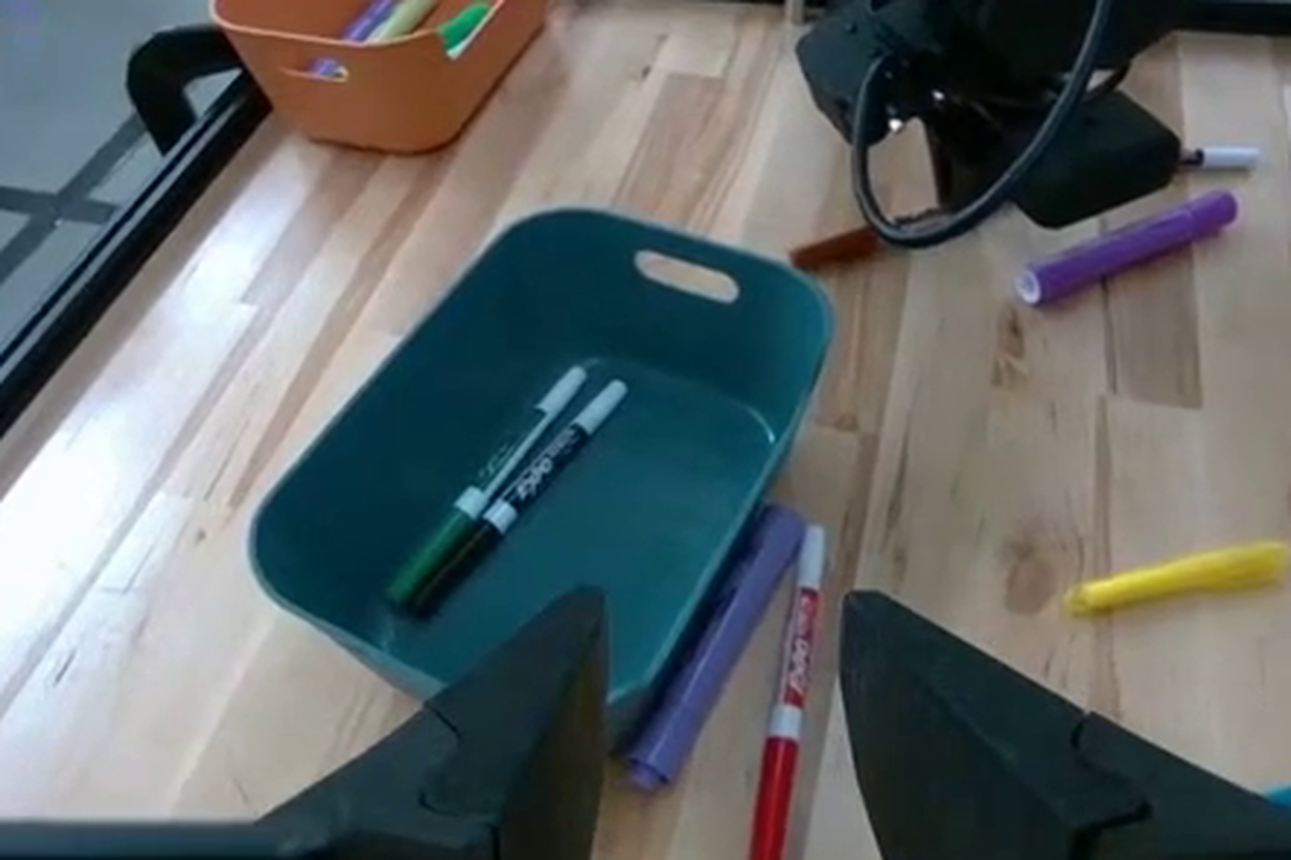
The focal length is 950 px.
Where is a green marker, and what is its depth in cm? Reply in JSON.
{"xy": [546, 409], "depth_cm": 41.9}
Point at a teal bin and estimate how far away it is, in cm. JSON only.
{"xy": [560, 304], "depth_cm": 41.8}
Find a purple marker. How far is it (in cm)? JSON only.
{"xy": [1202, 217], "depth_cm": 45.5}
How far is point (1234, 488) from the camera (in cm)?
38.2
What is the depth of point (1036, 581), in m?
0.365
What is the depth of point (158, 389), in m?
0.464
